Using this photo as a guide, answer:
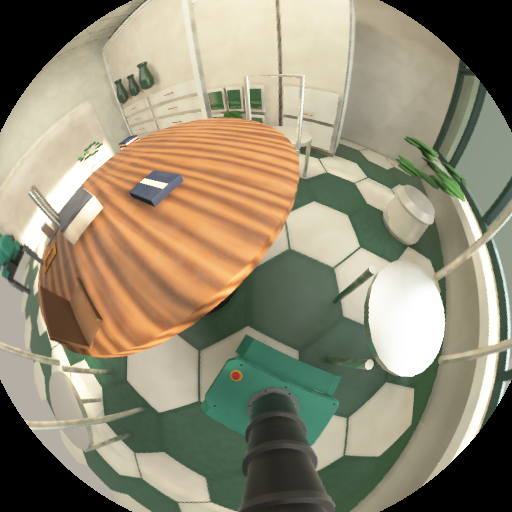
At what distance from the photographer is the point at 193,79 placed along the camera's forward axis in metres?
1.362

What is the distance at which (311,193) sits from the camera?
1376 mm

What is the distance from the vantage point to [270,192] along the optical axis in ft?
0.958

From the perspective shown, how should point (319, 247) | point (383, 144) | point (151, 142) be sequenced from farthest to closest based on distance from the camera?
1. point (383, 144)
2. point (319, 247)
3. point (151, 142)

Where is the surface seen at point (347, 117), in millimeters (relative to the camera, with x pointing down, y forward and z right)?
(-2112, 1741, 1396)

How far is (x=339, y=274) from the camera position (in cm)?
98.2

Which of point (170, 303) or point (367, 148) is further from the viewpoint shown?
point (367, 148)

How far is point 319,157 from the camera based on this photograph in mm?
1712

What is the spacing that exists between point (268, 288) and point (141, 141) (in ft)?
3.567

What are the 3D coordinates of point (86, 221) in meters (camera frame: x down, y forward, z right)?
(-0.094, 0.296, -0.460)

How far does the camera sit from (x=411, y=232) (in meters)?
0.941

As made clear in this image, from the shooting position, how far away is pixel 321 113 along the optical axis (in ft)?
4.156

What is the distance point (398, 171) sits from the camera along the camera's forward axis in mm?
1663

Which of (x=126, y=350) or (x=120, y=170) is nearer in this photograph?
(x=126, y=350)

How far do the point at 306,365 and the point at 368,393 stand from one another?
1.651 feet

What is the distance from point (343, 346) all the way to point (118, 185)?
1219mm

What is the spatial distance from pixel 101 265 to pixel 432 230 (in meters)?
2.403

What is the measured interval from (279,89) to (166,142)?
1.702 m

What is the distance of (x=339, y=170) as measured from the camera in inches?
61.70

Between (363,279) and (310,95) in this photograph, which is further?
(310,95)

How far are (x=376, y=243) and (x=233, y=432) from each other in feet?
5.082

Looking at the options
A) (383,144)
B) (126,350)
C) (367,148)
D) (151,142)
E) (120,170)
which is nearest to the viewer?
(126,350)

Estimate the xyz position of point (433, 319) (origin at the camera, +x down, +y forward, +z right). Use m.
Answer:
(0.237, 0.358, 0.662)
